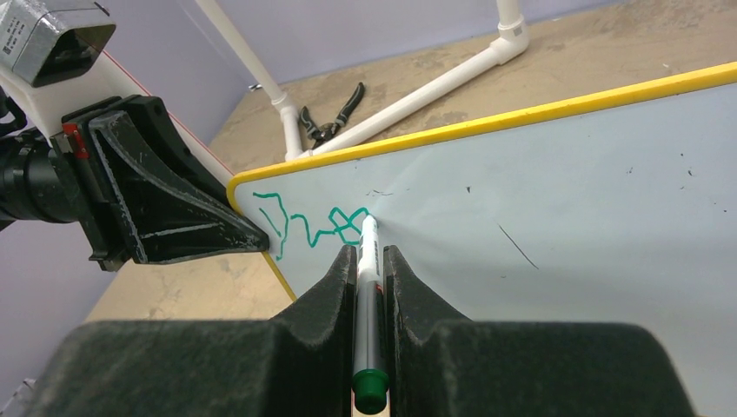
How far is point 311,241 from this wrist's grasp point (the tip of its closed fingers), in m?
0.113

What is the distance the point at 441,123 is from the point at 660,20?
27.8 centimetres

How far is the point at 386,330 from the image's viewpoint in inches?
4.09

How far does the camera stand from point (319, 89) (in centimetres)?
74.7

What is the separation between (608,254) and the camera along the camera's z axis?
0.574 feet

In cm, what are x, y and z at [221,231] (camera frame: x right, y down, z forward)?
(-10.5, 1.2, 25.5)

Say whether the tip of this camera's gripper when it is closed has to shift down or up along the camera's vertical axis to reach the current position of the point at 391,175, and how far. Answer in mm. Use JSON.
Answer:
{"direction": "up", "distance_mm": 47}

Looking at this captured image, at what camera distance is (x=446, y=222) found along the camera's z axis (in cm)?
20.1

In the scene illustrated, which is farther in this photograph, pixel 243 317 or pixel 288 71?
pixel 288 71

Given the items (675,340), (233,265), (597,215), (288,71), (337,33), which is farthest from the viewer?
(288,71)

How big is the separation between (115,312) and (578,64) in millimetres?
787

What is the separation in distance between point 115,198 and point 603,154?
0.260m

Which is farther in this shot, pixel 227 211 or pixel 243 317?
pixel 243 317

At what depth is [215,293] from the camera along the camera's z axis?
530 mm

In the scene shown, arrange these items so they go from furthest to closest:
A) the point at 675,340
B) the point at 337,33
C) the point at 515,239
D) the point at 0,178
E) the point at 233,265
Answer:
the point at 337,33 > the point at 233,265 > the point at 0,178 > the point at 515,239 > the point at 675,340

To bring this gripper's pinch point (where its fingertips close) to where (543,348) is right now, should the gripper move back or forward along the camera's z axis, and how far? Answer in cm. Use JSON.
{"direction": "back", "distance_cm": 11.6}

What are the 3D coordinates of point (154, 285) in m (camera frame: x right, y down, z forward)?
(-0.363, 0.117, 0.614)

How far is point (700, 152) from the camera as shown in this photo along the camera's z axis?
0.140m

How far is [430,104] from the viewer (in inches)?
21.63

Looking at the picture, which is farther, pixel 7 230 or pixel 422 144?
pixel 7 230

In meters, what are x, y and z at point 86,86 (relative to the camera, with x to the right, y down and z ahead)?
(-0.171, -0.076, 0.221)

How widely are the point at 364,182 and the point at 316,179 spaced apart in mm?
31

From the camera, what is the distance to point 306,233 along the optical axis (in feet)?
0.821

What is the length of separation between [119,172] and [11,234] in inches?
22.25

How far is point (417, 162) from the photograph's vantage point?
18.8 cm

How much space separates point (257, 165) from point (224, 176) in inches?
16.00

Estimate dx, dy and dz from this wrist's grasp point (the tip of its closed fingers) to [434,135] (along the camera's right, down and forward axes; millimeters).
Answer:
(29, -63, 28)
